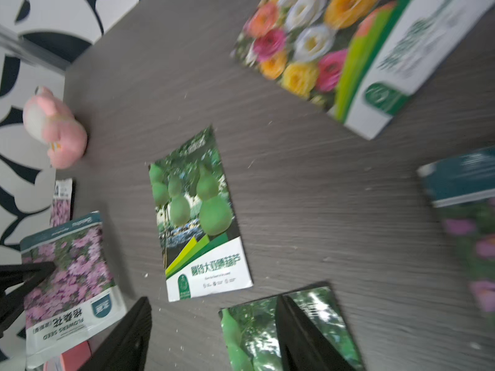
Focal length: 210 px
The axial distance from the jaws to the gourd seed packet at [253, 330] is two inches.
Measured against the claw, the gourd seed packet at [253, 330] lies right.
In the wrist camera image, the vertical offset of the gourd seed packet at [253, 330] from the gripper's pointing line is four inches down.
